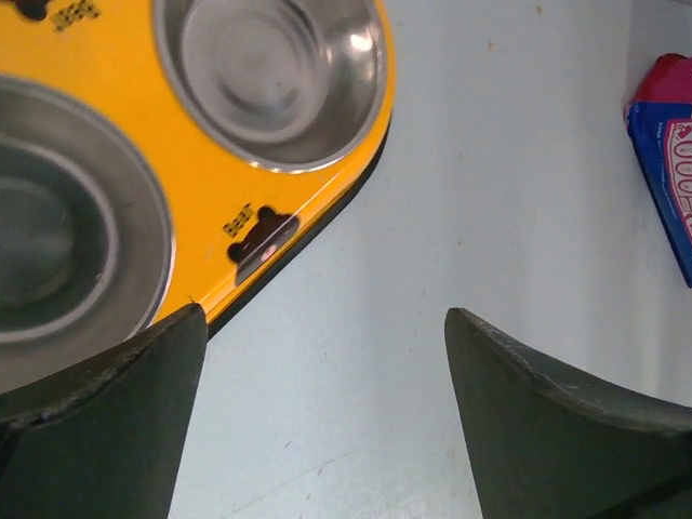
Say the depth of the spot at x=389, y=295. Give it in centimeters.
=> ~36.4 cm
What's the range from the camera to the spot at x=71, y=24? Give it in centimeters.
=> ~20.3 cm
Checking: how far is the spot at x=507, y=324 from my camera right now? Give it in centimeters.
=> ~44.7 cm
